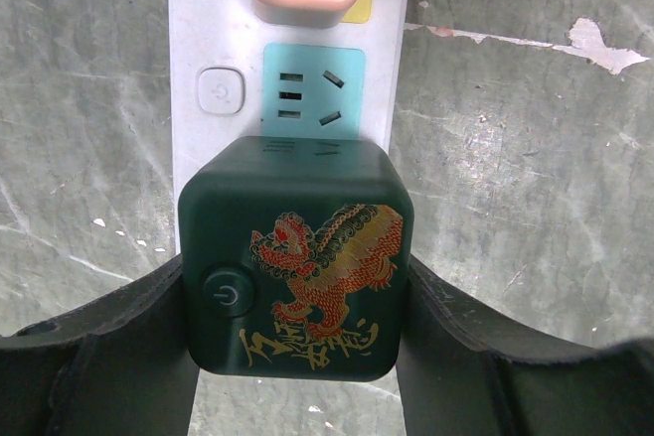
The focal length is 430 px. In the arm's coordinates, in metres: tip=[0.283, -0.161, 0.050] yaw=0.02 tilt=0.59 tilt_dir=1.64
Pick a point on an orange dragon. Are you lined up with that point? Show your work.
Orange dragon: pixel (330, 262)
Spot straight below the gripper: (301, 250)
Error right in the image ≈ 0.010 m
Error up in the image ≈ 0.016 m, ignoring height (the point only appears below the landing spot because of the viewpoint)
Image right, in the arm's axes = (cos(yaw), sin(yaw)) = (cos(0.02), sin(0.02)) = (1.000, 0.020)
Image up, in the arm's axes = (-sin(yaw), cos(yaw)) = (-0.020, 1.000)
Move = error right * image right + error up * image up = 0.010 * (1.000, 0.020) + 0.016 * (-0.020, 1.000) = (0.010, 0.016) m
New position = tip + move = (0.283, -0.161) + (0.010, 0.016) = (0.293, -0.145) m
Length of the move = sqrt(0.010^2 + 0.016^2) = 0.019 m
Lined up (within 0.02 m)? 0.019 < 0.02, so yes
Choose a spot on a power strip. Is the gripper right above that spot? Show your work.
Power strip: pixel (225, 43)
Spot straight below the gripper: (301, 250)
Error right in the image ≈ -0.027 m
Error up in the image ≈ 0.069 m
Image right, in the arm's axes = (cos(yaw), sin(yaw)) = (cos(0.02), sin(0.02)) = (1.000, 0.020)
Image up, in the arm's axes = (-sin(yaw), cos(yaw)) = (-0.020, 1.000)
Move = error right * image right + error up * image up = -0.027 * (1.000, 0.020) + 0.069 * (-0.020, 1.000) = (-0.028, 0.068) m
New position = tip + move = (0.283, -0.161) + (-0.028, 0.068) = (0.255, -0.093) m
Length of the move = sqrt((-0.028)^2 + 0.068^2) = 0.074 m
Lined up (within 0.02 m)? 0.074 >= 0.02, so no
